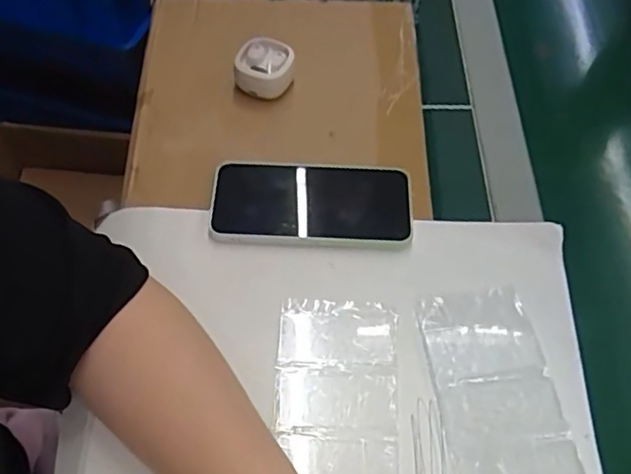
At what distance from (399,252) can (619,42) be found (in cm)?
93.1

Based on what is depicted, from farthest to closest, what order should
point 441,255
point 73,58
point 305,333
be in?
point 73,58 → point 441,255 → point 305,333

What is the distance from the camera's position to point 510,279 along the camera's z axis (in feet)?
1.509

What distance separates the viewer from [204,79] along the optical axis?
588 mm

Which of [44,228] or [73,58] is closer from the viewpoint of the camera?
[44,228]

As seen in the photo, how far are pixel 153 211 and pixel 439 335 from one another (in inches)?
9.72

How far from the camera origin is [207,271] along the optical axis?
18.47 inches

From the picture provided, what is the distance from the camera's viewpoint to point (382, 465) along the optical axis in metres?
0.376

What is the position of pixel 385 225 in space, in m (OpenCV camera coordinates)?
(0.054, -0.007, 0.474)

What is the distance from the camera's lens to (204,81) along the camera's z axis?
58.6 cm

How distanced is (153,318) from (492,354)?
0.237m

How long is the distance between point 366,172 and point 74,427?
0.983ft

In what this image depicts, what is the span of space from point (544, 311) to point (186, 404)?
0.271 metres

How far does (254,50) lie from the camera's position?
0.576m

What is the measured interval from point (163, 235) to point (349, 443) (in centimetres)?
22.4

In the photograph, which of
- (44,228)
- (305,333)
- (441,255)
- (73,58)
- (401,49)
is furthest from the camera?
(73,58)

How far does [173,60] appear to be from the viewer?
603 millimetres

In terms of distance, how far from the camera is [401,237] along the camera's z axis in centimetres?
47.2

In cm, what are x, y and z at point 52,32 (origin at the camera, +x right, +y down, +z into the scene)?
(-44.5, -34.0, 105.4)

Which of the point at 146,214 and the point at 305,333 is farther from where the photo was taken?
the point at 146,214

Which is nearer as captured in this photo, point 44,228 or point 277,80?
point 44,228

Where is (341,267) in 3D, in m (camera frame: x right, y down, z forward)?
(0.020, 0.025, 0.463)

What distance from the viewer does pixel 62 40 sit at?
3.457ft
